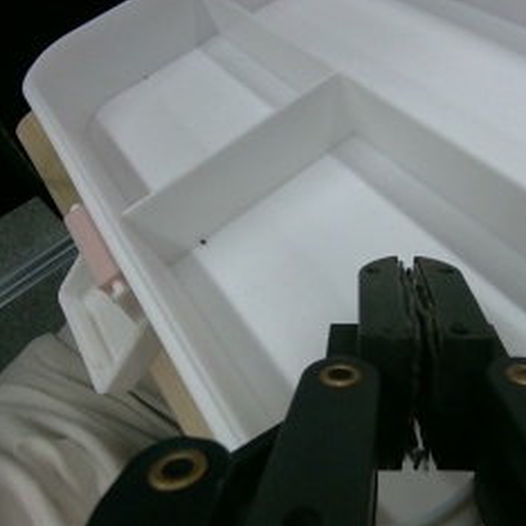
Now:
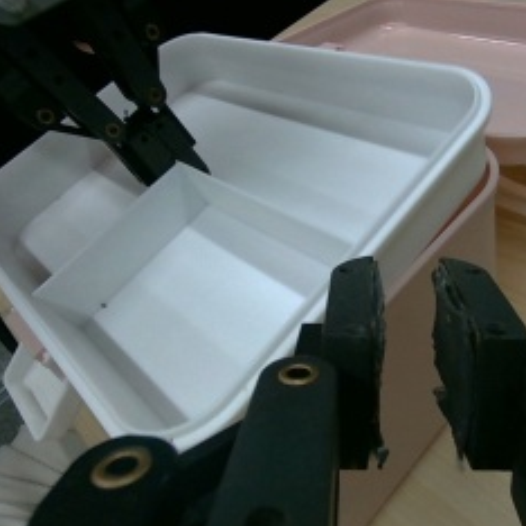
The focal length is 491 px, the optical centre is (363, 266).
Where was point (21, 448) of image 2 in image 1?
[69, 343]
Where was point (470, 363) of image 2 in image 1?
on the gripper
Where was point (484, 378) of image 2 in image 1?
on the gripper
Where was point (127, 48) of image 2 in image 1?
out of view
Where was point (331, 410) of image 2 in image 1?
on the gripper
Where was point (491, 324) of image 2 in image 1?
on the gripper
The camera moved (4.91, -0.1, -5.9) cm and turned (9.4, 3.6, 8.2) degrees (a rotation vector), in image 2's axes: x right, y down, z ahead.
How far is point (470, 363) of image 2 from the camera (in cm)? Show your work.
In image 1: it moves with the camera, so can't triangulate
Depth ≈ 7.3 cm
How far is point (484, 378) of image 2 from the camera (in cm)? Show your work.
In image 1: it moves with the camera, so can't triangulate
Depth ≈ 7.2 cm
